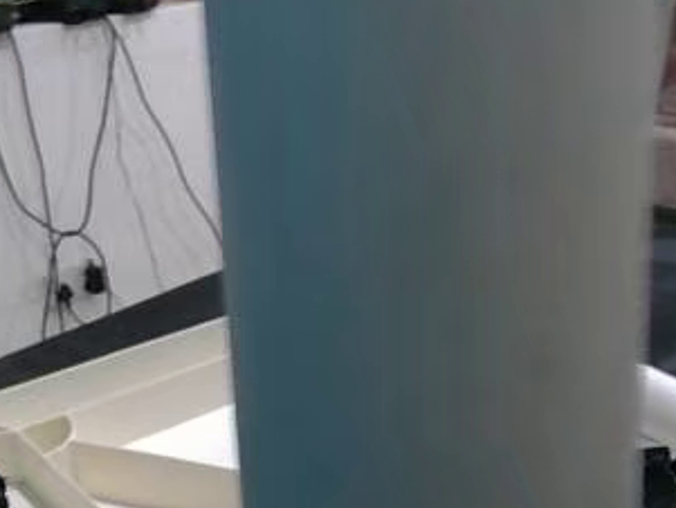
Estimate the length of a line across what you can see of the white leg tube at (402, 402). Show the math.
True span ≈ 3.2 cm
Edges: (239, 402), (636, 402)
Apparent span = 636 - 239 = 397 px
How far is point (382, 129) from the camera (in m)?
0.067
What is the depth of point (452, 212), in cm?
6.8
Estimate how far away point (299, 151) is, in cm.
7.0
